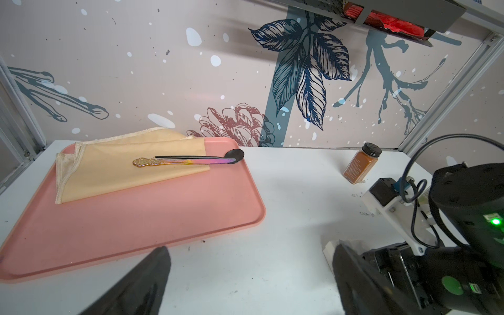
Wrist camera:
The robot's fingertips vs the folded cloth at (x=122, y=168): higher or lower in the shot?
The robot's fingertips are lower in the shot.

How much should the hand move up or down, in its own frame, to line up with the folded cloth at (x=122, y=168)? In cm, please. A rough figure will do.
Move 10 centimetres down.

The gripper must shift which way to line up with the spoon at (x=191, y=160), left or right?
Confirmed: left.

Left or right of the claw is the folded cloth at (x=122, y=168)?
Left, no doubt.

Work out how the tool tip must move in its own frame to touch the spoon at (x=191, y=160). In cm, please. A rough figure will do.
Go 14 centimetres left, 12 centimetres down and 31 centimetres forward.

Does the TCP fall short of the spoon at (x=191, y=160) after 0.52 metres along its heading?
Nope

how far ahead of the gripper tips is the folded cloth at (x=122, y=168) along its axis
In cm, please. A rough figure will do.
Approximately 25 centimetres.

